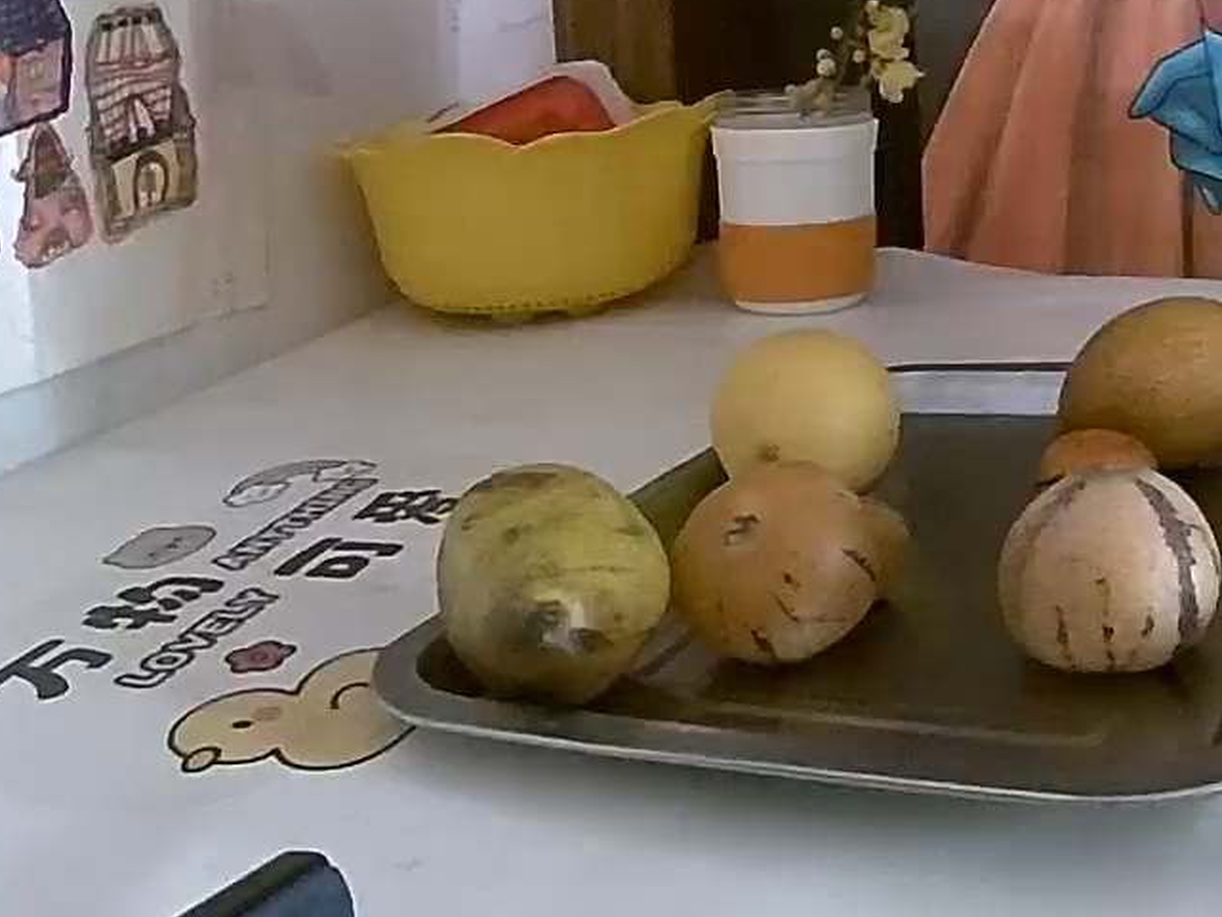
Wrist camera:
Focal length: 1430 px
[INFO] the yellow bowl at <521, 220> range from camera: 67.0 centimeters.
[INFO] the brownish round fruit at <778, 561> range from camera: 31.5 centimeters.
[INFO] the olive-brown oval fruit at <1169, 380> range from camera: 41.3 centimeters.
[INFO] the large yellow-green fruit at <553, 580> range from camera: 28.6 centimeters.
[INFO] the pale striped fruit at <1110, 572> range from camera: 29.0 centimeters.
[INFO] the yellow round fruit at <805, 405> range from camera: 41.2 centimeters.
